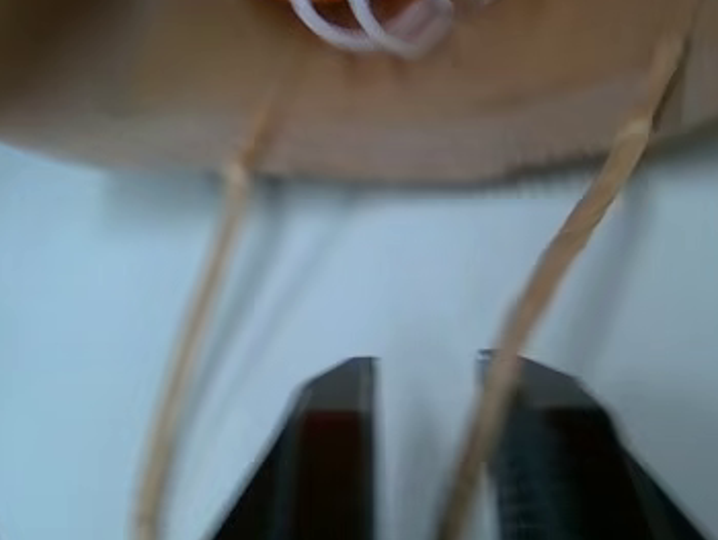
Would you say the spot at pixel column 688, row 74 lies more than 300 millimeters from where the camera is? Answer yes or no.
no

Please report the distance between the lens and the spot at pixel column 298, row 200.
159 millimeters or so.

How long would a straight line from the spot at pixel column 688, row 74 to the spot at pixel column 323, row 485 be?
approx 79 millimeters

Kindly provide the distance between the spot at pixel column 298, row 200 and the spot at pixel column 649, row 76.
About 70 millimeters apart.

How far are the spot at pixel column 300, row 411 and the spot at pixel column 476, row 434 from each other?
About 21 millimeters apart.

